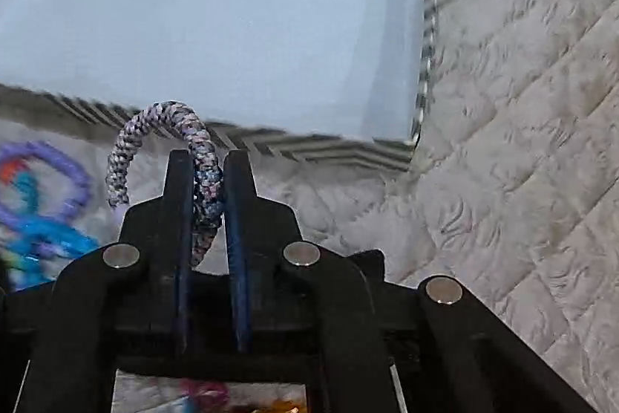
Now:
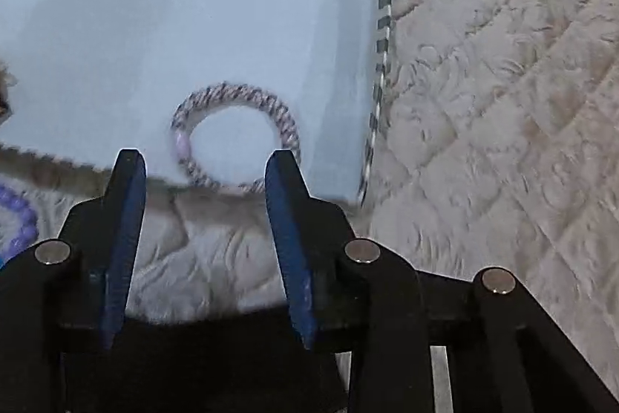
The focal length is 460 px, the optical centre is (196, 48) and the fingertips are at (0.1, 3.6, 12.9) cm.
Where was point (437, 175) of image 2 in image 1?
[478, 149]
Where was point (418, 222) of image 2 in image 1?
[461, 191]
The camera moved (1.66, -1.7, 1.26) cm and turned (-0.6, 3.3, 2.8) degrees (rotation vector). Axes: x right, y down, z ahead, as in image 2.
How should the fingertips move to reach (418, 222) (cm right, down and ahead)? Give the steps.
In image 1: (461, 191)
Lens distortion: large, but it has little effect on this depth
Corrected for the turn = (461, 191) rotated by (0.6, -3.3, -2.8) degrees = (432, 169)
Parallax in y = 169 - 222 = -53 px
Pixels from centre = 169 - 48 = 121 px
Depth = (focal length × move down - pixels from centre × move ahead) / parallax = (460 × (-1.7) - 121 × 1.26) / (-53) = (-782 - 152.46) / (-53) = -934.46 / (-53) = 17.6 cm
Right of the camera ≈ 9.8 cm
Down from the camera ≈ 7.7 cm
From the fingertips = (right, down, depth) - fingertips = (9.8, 7.7, 17.6) - (0.1, 3.6, 12.9) = (9.7, 4.1, 4.7) cm
Between the fingers? no
